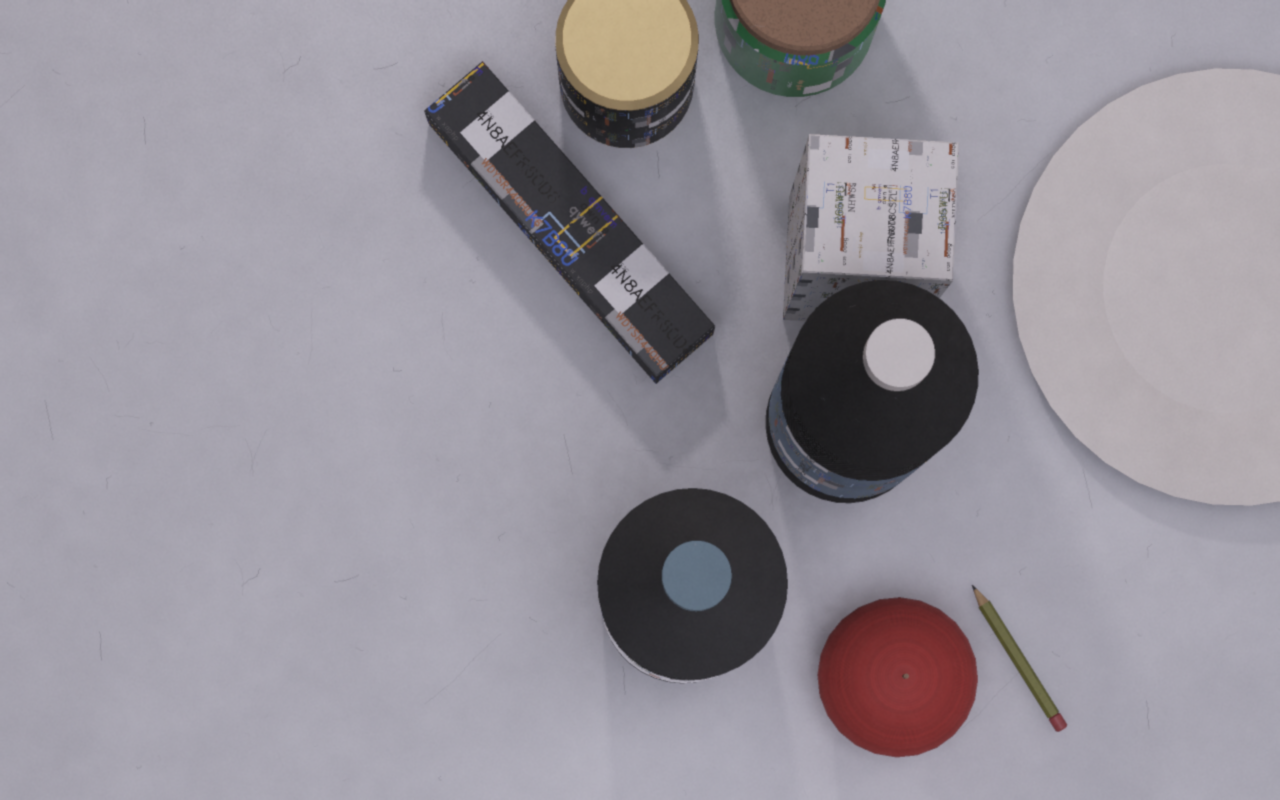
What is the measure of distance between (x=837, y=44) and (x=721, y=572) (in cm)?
35.6

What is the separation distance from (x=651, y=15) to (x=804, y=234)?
158 mm

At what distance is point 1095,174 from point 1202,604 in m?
0.241

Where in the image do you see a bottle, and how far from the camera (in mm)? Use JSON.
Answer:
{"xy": [870, 391], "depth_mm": 1288}

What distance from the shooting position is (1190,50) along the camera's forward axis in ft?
5.226

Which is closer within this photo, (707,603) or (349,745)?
(707,603)

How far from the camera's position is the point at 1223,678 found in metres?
1.556

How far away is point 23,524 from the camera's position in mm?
1562

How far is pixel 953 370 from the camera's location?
4.300 feet

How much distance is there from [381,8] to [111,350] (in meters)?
0.239

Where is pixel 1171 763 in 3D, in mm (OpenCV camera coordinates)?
(286, 195, 1551)

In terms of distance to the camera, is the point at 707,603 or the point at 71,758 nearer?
the point at 707,603

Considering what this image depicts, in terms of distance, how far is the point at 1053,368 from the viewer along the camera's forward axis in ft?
5.119

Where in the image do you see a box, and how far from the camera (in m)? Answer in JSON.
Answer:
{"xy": [869, 217], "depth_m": 1.405}

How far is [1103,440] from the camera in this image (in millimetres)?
1556

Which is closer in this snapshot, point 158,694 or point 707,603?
point 707,603

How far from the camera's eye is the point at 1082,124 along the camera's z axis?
157.3cm

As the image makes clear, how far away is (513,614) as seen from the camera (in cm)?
155.8

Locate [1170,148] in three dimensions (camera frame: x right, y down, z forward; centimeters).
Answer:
(29.0, -13.8, 157.8)
